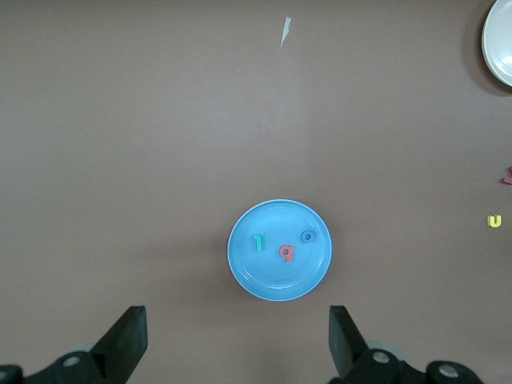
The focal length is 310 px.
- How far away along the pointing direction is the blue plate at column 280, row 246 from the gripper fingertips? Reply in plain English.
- I'd say 435 millimeters.
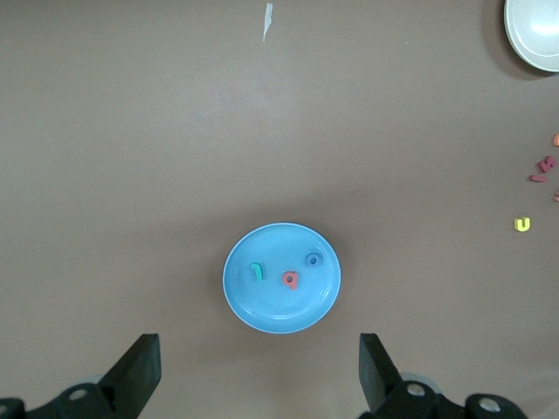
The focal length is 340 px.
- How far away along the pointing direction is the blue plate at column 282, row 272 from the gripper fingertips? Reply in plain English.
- I'd say 417 millimeters.
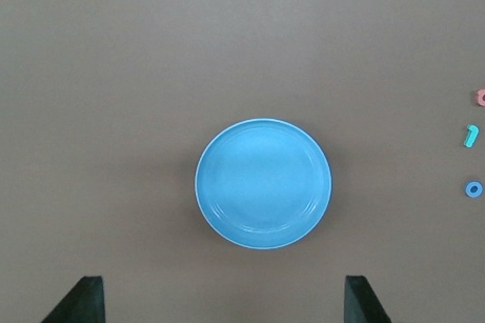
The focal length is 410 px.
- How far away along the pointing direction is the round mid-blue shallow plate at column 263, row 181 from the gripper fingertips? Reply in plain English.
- I'd say 444 millimeters.
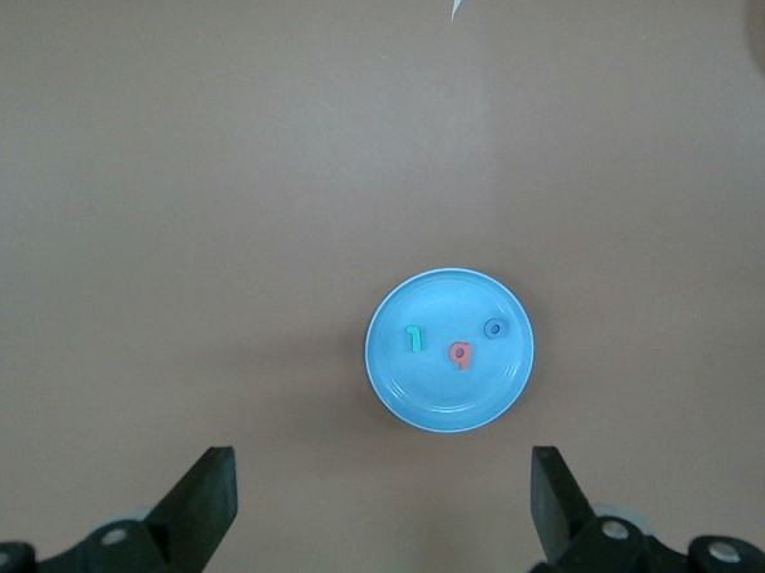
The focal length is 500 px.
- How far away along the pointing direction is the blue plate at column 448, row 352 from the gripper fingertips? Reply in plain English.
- I'd say 436 millimeters.
